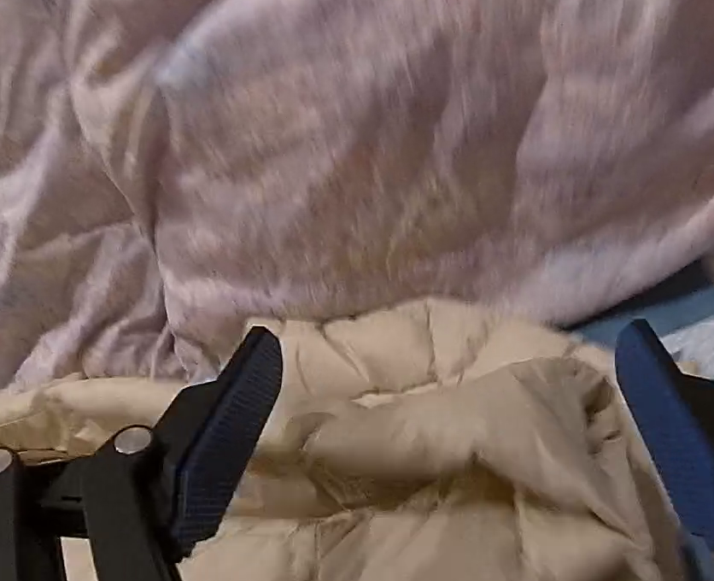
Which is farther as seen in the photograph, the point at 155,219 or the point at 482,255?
the point at 155,219

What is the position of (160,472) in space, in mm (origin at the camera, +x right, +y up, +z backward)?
(-34, -31, -81)

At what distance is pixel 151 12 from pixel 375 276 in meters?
0.191

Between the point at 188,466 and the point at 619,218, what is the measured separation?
0.214 meters

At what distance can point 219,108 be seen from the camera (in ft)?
0.797

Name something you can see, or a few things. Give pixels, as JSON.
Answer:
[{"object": "cream puffer jacket", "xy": [418, 535]}]

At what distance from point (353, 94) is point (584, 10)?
103mm

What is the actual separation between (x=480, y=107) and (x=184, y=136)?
6.12 inches

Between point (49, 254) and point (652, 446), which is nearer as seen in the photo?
point (652, 446)

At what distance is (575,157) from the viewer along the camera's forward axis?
0.203 metres

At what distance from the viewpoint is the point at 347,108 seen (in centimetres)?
21.9

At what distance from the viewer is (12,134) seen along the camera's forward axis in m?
0.338

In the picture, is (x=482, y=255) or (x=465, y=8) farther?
(x=482, y=255)

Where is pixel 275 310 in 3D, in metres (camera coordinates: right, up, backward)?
(-0.050, -0.013, -0.318)

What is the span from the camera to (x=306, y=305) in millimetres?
307

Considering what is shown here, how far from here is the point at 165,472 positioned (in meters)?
0.080

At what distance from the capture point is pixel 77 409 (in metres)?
0.255

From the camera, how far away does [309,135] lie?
9.25 inches
